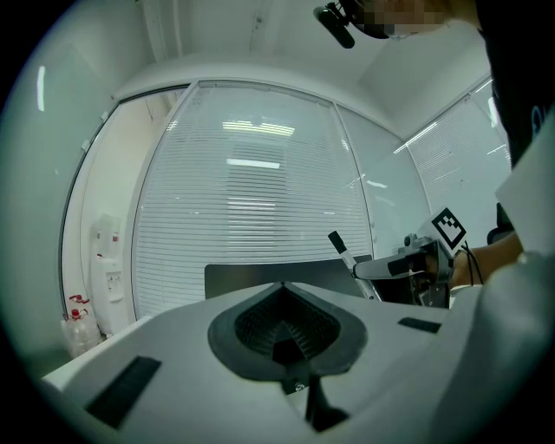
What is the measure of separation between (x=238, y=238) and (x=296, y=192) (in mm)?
345

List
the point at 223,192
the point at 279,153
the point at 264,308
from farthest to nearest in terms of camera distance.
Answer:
the point at 279,153, the point at 223,192, the point at 264,308

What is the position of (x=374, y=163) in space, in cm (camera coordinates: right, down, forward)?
(75.7, -44.7, 86.7)

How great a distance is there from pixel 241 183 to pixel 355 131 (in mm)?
1099

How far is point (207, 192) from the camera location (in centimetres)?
52.8

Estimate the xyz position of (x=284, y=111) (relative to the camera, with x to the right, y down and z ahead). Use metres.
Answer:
(0.038, -0.777, 0.784)

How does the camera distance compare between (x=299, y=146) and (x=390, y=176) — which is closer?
(x=299, y=146)

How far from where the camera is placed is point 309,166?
0.695 metres

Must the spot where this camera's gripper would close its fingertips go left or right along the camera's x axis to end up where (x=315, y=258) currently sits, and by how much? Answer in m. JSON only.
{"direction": "right", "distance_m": 0.155}

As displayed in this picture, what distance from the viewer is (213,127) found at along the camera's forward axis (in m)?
0.617

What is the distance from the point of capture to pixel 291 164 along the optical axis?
26.36 inches

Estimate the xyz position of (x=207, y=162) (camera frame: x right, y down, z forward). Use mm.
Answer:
(-348, -275, 559)

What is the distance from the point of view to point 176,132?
550mm

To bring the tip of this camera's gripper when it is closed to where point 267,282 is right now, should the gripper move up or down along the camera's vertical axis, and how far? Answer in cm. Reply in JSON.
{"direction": "down", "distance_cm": 18.7}

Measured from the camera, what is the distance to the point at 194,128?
0.585 meters

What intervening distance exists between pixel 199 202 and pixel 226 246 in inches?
8.87

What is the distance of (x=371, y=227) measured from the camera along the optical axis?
69.1 cm

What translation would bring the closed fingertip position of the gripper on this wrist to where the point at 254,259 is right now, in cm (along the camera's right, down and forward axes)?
(-10.9, 11.1, 40.0)

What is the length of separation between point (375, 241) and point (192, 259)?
3.133 feet

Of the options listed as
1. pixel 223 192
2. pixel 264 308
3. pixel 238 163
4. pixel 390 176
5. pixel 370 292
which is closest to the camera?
pixel 264 308

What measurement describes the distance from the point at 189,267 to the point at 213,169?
1.461 ft

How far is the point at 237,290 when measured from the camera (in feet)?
1.428

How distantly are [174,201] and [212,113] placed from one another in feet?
2.034

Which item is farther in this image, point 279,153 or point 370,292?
point 279,153

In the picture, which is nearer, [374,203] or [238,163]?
[238,163]

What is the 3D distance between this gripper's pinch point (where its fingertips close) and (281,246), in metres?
0.446

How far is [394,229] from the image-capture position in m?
0.756
